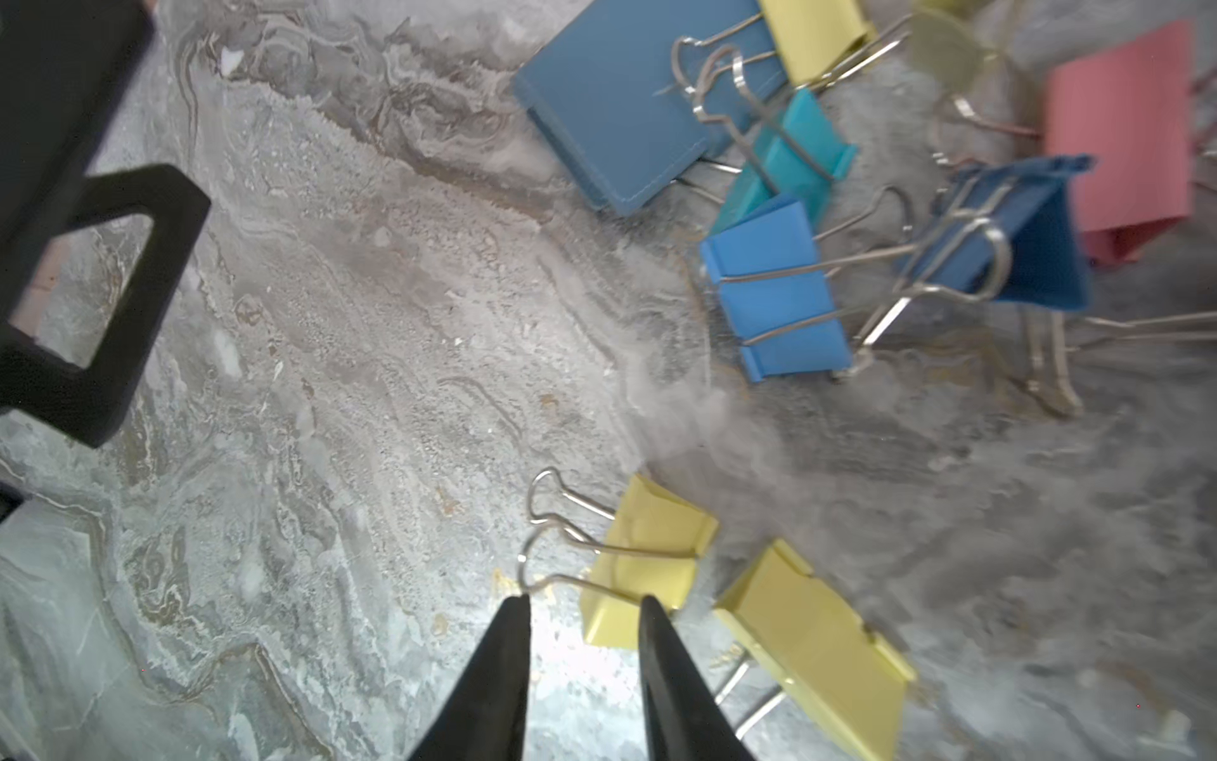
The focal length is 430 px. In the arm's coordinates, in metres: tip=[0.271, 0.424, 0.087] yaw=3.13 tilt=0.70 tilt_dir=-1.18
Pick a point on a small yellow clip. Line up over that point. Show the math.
Small yellow clip: pixel (649, 567)
Spot straight below the gripper: (630, 567)
Offset right in the image: about 0.006 m
Offset up in the image: about -0.001 m
Image right, in the arm's axes = (cos(yaw), sin(yaw)) = (cos(3.13), sin(3.13)) = (-1.000, 0.012)
Image up, in the arm's axes = (-sin(yaw), cos(yaw)) = (-0.012, -1.000)
Move = offset right * image right + offset up * image up = 0.006 * (-1.000, 0.012) + (-0.001) * (-0.012, -1.000) = (-0.006, 0.001) m
Goal = tip + move = (0.271, 0.424) + (-0.006, 0.001) = (0.265, 0.425) m
Distance to move = sqrt((-0.006)^2 + 0.001^2) = 0.006 m
Already lined up (within 0.02 m)? 0.006 < 0.02, so yes
